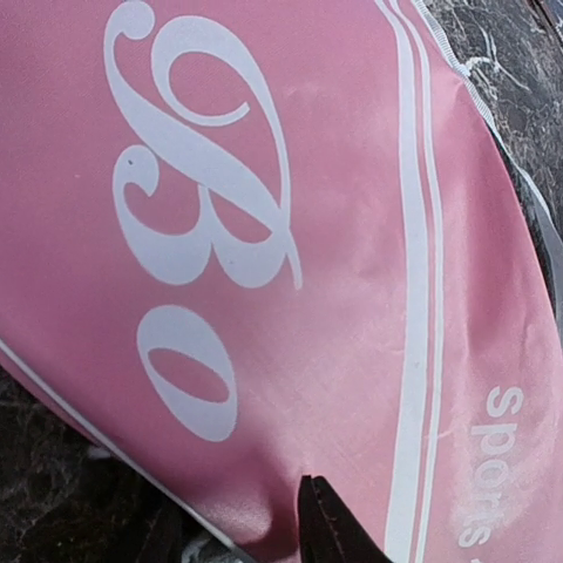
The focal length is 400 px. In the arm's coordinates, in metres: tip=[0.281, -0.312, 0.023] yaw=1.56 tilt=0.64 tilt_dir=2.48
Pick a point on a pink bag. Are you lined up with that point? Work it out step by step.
Pink bag: pixel (226, 225)
Going straight down, the gripper lands at: (241, 496)
Gap right in the image ≈ -0.003 m
Gap up in the image ≈ 0.068 m
Image right, in the arm's axes = (cos(yaw), sin(yaw)) = (cos(1.56), sin(1.56)) = (0.011, 1.000)
Image up, in the arm's axes = (-sin(yaw), cos(yaw)) = (-1.000, 0.011)
Move = gap right * image right + gap up * image up = -0.003 * (0.011, 1.000) + 0.068 * (-1.000, 0.011) = (-0.068, -0.002) m
Goal = tip + move = (0.281, -0.312) + (-0.068, -0.002) = (0.213, -0.314) m
Distance to move = sqrt((-0.068)^2 + (-0.002)^2) = 0.068 m
Lined up (within 0.02 m)? 0.068 >= 0.02, so no
